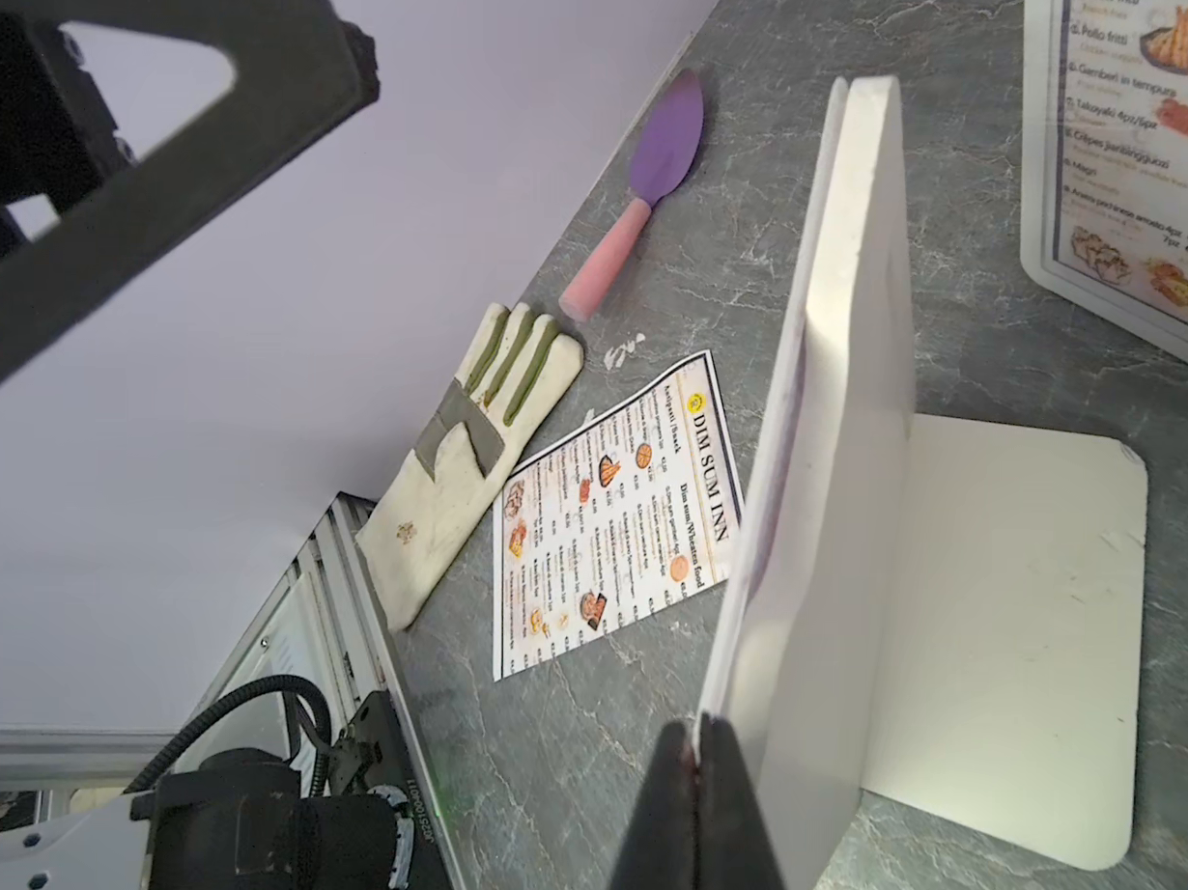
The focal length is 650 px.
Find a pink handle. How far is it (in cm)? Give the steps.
Location: (608, 256)
Opposite edges: (569, 317), (645, 203)
Apparent size = sqrt((645 - 569)^2 + (317 - 203)^2) = 137 px
True size: about 10.3 cm
Depth = focal length * true size / apparent size = 650 * 10.3 / 137 = 48.9 cm
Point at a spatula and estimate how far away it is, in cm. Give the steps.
Location: (673, 127)
Opposite edges: (583, 321), (699, 79)
Apparent size = sqrt((699 - 583)^2 + (321 - 79)^2) = 268 px
True size: about 20.3 cm
Depth = focal length * true size / apparent size = 650 * 20.3 / 268 = 49.2 cm
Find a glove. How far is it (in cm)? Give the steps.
Location: (519, 369)
Opposite edges: (373, 582), (549, 317)
Apparent size = sqrt((549 - 373)^2 + (582 - 317)^2) = 318 px
True size: about 25.2 cm
Depth = focal length * true size / apparent size = 650 * 25.2 / 318 = 51.5 cm
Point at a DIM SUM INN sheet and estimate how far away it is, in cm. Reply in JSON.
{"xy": [615, 517], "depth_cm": 41.5}
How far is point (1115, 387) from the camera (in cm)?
27.7
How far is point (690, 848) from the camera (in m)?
0.070
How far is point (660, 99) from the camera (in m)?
0.530
